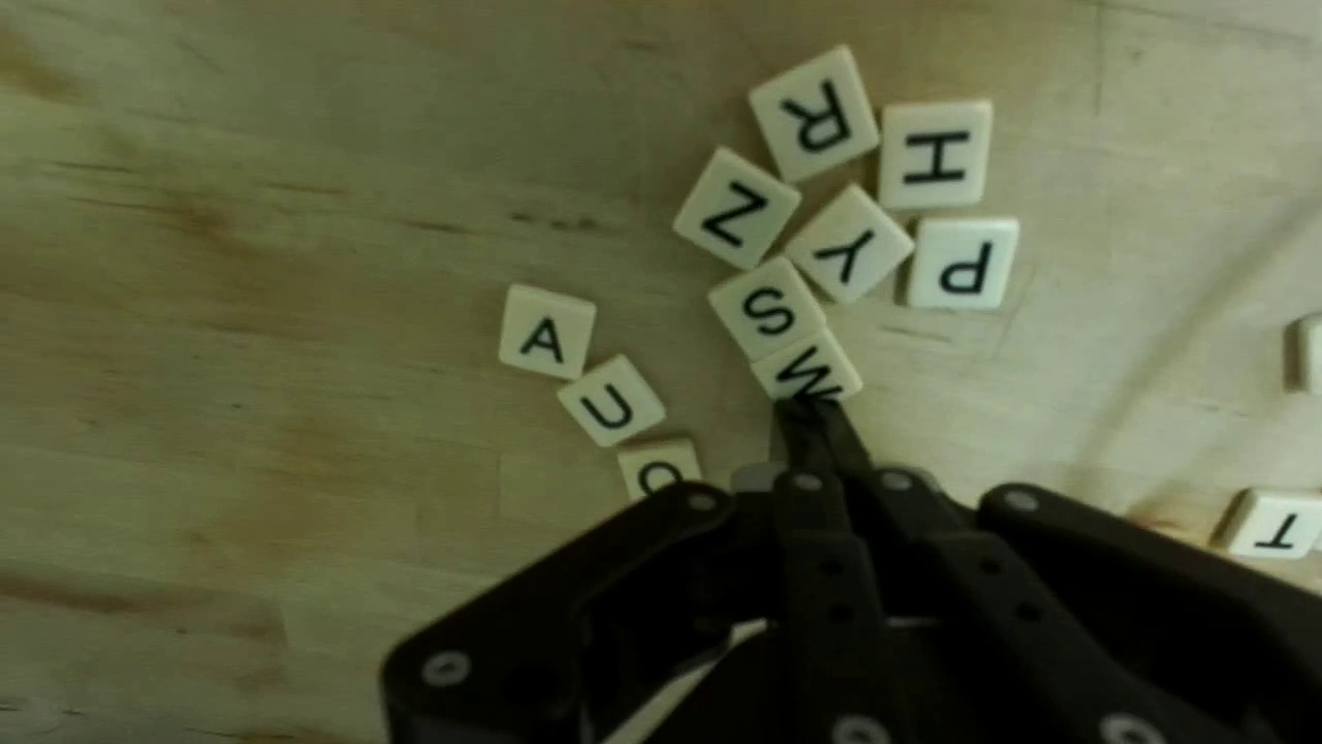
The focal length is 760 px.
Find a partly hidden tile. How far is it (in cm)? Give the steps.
Position in the image: (851, 246)
Opposite edges: (815, 281), (884, 212)
Apparent span = sqrt((884 - 815)^2 + (281 - 212)^2) = 98 px
Real span: about 1.9 cm
Depth = focal length * real span / apparent span = 760 * 1.9 / 98 = 14.7 cm
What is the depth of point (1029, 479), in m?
0.18
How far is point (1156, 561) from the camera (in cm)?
10.4
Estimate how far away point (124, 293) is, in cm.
17.0
